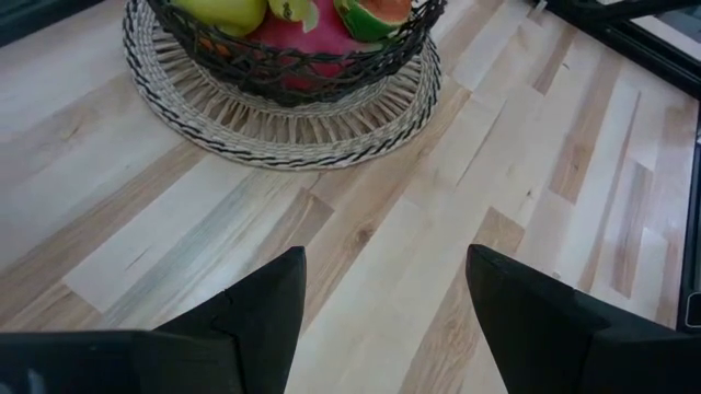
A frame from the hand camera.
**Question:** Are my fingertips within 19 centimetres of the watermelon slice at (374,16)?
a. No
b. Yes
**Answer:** a.

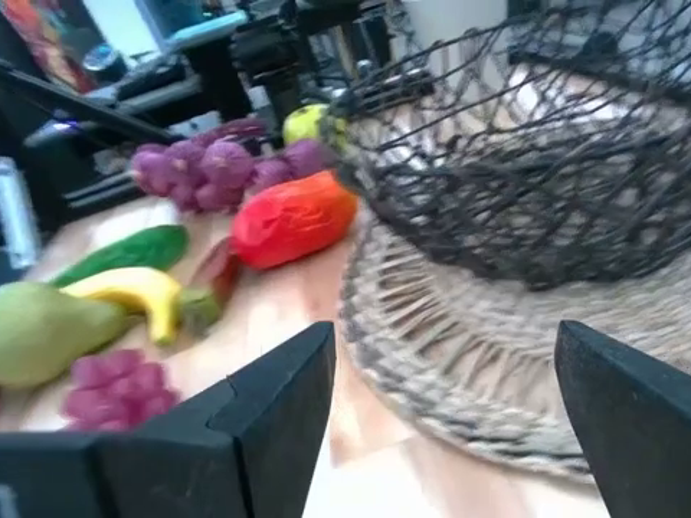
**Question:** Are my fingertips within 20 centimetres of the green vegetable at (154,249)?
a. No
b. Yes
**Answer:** a.

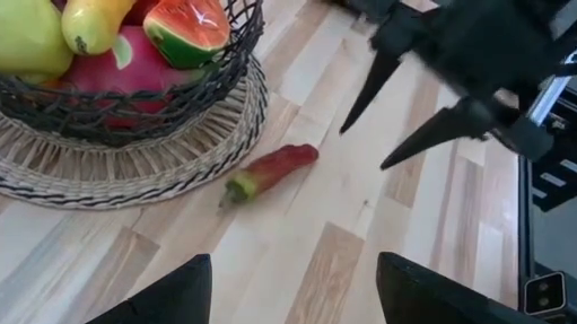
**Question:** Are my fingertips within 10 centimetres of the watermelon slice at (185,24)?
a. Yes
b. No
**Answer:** b.

